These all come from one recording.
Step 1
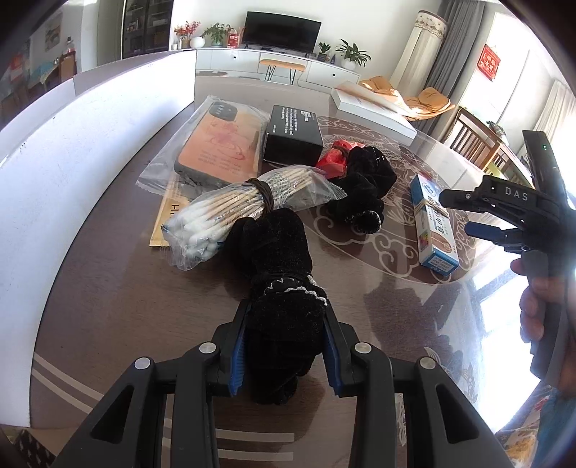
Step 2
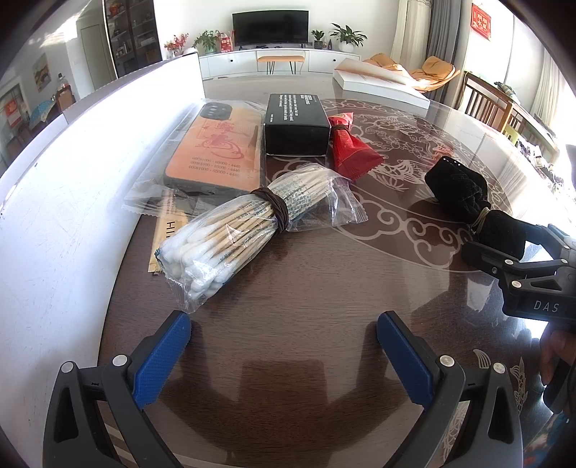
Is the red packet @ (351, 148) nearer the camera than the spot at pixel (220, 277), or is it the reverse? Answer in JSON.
{"result": "spot at pixel (220, 277)"}
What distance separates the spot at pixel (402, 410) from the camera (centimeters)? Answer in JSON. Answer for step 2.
{"result_cm": 8.3}
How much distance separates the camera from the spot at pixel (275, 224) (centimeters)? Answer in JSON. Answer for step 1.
{"result_cm": 12.9}
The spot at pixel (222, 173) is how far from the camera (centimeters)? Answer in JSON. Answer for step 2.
{"result_cm": 15.0}
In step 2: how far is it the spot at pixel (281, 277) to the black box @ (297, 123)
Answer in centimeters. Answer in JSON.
{"result_cm": 13.2}
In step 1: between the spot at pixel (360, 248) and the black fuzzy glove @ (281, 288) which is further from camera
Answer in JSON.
{"result": "spot at pixel (360, 248)"}
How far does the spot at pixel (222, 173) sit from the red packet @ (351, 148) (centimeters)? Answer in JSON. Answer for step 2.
{"result_cm": 10.5}
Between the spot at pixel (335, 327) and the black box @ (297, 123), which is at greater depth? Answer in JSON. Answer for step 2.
{"result": "black box @ (297, 123)"}
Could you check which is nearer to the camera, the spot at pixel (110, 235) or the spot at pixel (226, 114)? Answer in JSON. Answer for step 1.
{"result": "spot at pixel (110, 235)"}
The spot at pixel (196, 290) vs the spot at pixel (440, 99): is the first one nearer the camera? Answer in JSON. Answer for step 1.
{"result": true}
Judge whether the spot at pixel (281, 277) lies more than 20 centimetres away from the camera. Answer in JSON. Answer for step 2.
{"result": false}
